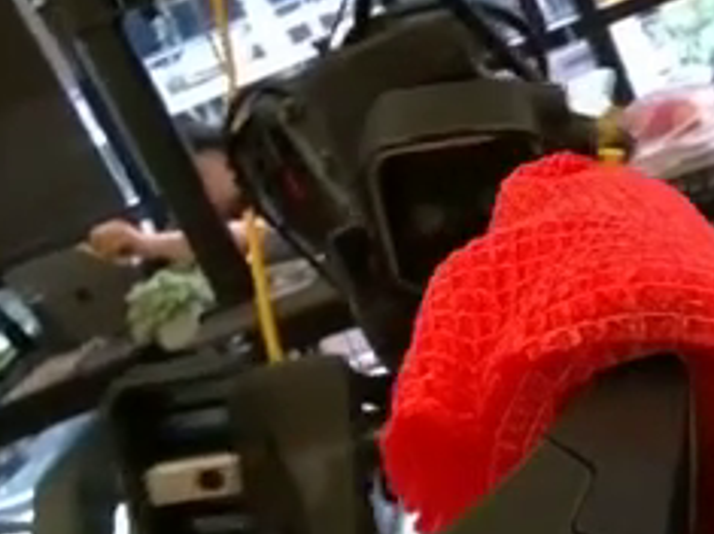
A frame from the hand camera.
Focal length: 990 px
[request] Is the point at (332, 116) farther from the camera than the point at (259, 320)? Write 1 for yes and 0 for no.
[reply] 0
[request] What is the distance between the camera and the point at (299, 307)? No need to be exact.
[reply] 43 inches
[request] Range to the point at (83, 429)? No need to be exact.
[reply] 107 inches
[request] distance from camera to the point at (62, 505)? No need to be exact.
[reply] 105 inches
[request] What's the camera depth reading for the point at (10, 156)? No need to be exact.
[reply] 137 inches
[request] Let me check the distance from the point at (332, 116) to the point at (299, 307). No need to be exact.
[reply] 31 inches
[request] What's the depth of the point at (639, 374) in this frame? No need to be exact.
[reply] 3 inches
